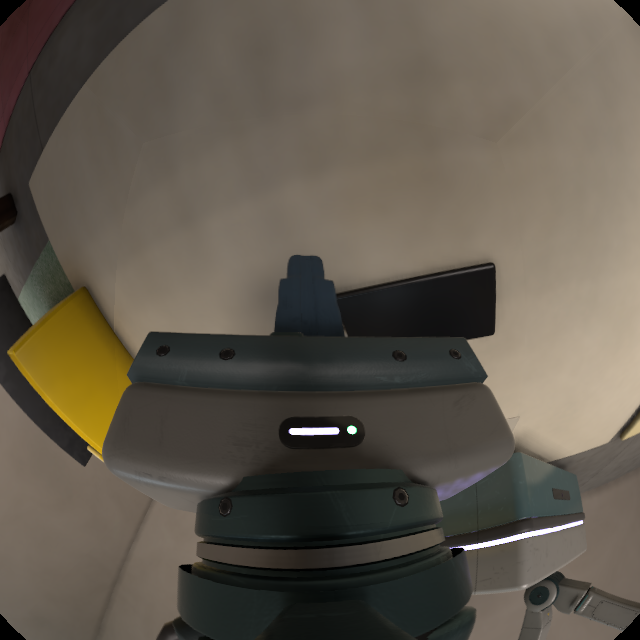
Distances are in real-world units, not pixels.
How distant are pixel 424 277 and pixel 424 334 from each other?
60 millimetres

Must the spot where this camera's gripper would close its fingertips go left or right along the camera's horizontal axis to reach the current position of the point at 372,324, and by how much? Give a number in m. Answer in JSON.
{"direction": "right", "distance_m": 0.059}

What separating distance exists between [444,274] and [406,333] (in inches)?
2.73

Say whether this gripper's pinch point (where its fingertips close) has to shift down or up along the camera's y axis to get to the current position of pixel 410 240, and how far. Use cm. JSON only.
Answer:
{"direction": "up", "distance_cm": 3.2}

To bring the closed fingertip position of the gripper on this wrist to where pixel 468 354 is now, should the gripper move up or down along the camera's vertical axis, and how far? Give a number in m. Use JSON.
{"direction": "down", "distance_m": 0.043}

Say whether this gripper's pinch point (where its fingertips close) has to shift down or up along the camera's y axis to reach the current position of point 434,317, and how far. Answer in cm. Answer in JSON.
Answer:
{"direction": "down", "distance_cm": 2.9}

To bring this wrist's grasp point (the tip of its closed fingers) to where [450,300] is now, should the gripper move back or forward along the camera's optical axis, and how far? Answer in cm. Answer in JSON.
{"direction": "forward", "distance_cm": 4.9}

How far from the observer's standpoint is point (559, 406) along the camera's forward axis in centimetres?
26.8

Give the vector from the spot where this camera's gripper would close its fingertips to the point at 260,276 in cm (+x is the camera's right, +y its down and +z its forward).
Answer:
(-4.8, -1.1, 8.6)

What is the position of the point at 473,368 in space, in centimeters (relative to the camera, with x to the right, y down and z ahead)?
(4.9, 1.6, 7.3)

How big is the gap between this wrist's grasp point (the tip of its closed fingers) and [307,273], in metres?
0.03

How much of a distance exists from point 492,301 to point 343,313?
0.14 meters

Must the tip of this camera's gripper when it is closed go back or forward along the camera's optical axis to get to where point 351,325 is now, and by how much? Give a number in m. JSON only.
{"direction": "forward", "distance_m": 0.089}

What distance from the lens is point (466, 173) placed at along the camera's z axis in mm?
152

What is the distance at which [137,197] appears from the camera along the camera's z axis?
21.4cm

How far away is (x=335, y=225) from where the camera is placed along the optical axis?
202 millimetres

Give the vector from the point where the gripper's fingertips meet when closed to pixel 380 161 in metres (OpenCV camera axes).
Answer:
(0.054, -0.084, 0.003)

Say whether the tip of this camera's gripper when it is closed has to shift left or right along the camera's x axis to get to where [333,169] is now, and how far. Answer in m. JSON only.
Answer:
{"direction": "right", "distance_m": 0.020}

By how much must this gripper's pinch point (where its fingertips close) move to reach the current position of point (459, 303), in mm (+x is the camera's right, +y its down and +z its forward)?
(133, 17, 49)

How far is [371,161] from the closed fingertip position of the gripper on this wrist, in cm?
9.7
